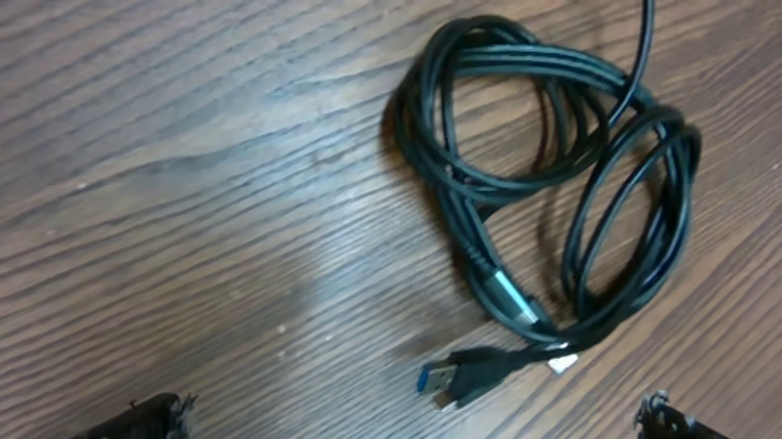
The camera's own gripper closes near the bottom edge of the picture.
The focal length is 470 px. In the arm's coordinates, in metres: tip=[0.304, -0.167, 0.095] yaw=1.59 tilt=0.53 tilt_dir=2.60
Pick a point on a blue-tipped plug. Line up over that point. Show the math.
Blue-tipped plug: at (446, 386)
Going straight down, the gripper lands at: (341, 334)
Gap right in the image ≈ 0.033 m
Gap up in the image ≈ -0.014 m
Image right, in the arm's axes = (cos(yaw), sin(yaw)) = (cos(1.59), sin(1.59)) = (-0.019, 1.000)
Image up, in the arm's axes = (-sin(yaw), cos(yaw)) = (-1.000, -0.019)
Move = gap right × image right + gap up × image up = 0.033 × (-0.019, 1.000) + (-0.014) × (-1.000, -0.019) = (0.013, 0.033) m
Goal = tip + move = (0.304, -0.167) + (0.013, 0.033) = (0.317, -0.134) m
Length of the move = √(0.013² + 0.033²) = 0.035 m
Lined up already (within 0.02 m)? 0.035 ≥ 0.02, so no
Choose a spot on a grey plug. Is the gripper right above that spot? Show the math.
Grey plug: at (511, 299)
Going straight down, the gripper lands at: (341, 334)
Gap right in the image ≈ 0.067 m
Gap up in the image ≈ 0.016 m
Image right, in the arm's axes = (cos(yaw), sin(yaw)) = (cos(1.59), sin(1.59)) = (-0.019, 1.000)
Image up, in the arm's axes = (-sin(yaw), cos(yaw)) = (-1.000, -0.019)
Move = gap right × image right + gap up × image up = 0.067 × (-0.019, 1.000) + 0.016 × (-1.000, -0.019) = (-0.017, 0.067) m
Goal = tip + move = (0.304, -0.167) + (-0.017, 0.067) = (0.287, -0.100) m
Length of the move = √((-0.017)² + 0.067²) = 0.069 m
Lined up (within 0.02 m)? 0.069 ≥ 0.02, so no
